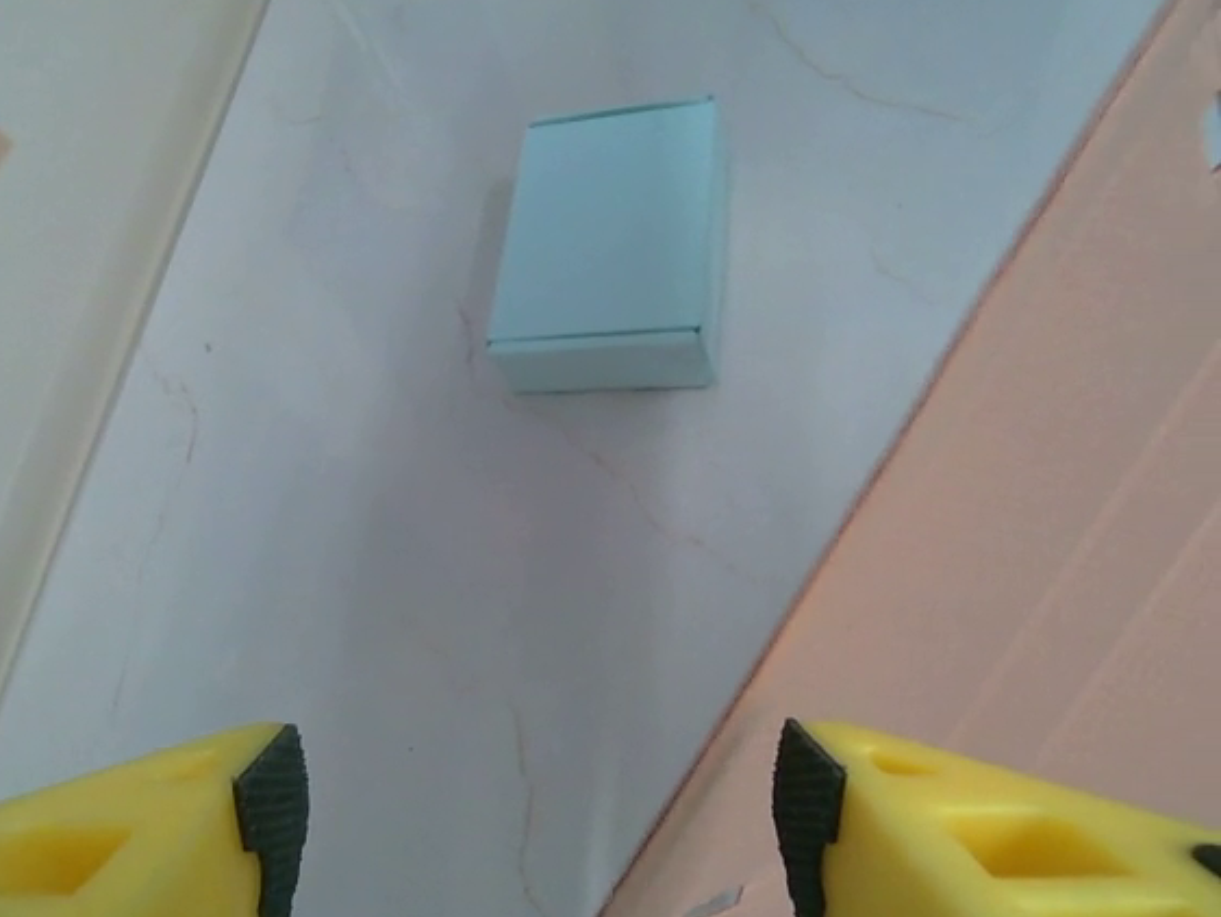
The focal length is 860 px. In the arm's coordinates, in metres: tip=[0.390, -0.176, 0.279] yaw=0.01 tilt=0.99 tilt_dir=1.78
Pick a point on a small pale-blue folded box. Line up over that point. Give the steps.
Small pale-blue folded box: pixel (607, 253)
Spot straight below the gripper: (758, 875)
Gap right in the picture ≈ -0.030 m
Gap up in the picture ≈ 0.267 m
Picture right, in the arm's axes = (cos(yaw), sin(yaw)) = (cos(0.01), sin(0.01)) = (1.000, 0.010)
Picture up, in the arm's axes = (-sin(yaw), cos(yaw)) = (-0.010, 1.000)
Move = gap right × picture right + gap up × picture up = -0.030 × (1.000, 0.010) + 0.267 × (-0.010, 1.000) = (-0.033, 0.267) m
Goal = tip + move = (0.390, -0.176) + (-0.033, 0.267) = (0.357, 0.091) m
Distance to move = √((-0.033)² + 0.267²) = 0.269 m
Lined up before the move (within 0.02 m)? 0.269 ≥ 0.02, so no
